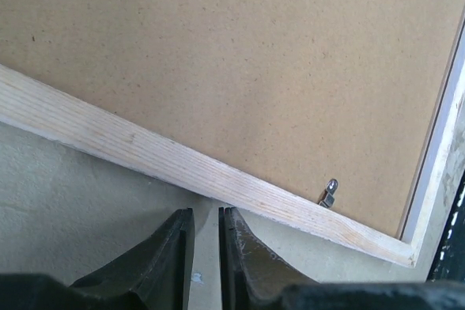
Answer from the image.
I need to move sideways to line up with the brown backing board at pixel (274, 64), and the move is thirty-three millimetres right.
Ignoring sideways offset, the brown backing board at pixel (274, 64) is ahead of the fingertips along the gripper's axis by sixty-eight millimetres.
